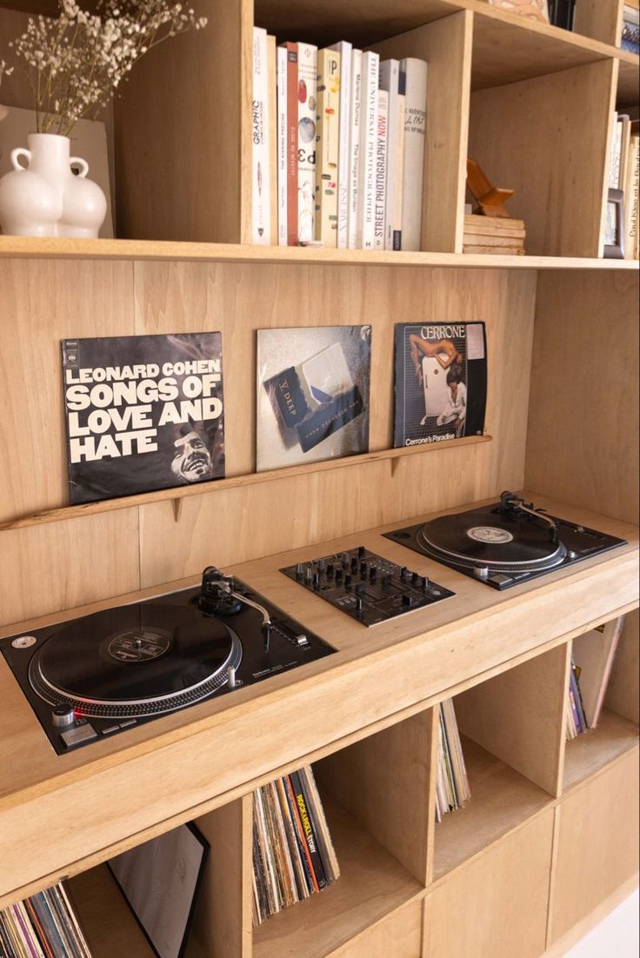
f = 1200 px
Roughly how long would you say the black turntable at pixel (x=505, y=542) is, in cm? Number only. 49.8
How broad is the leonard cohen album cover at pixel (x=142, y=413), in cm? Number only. 35.9
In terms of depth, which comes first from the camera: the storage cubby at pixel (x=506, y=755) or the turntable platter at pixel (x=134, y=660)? turntable platter
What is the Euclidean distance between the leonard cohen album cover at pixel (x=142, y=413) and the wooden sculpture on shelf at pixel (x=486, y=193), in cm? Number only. 82.6
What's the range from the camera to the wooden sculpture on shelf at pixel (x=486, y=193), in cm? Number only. 241.3
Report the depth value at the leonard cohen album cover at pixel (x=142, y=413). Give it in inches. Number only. 87.6
